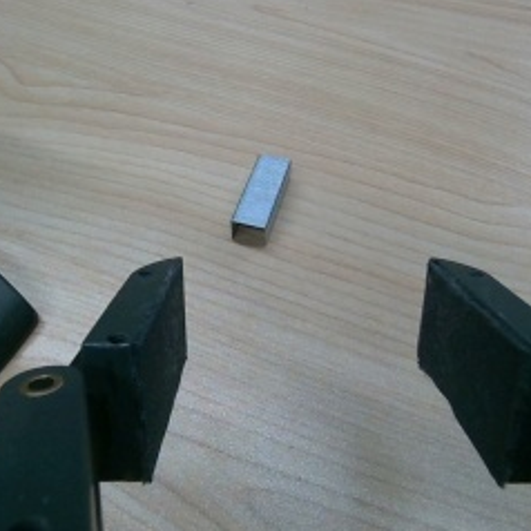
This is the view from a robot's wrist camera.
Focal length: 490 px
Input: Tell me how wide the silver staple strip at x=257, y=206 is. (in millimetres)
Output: 13 millimetres
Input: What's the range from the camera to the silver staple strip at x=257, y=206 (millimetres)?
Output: 167 millimetres
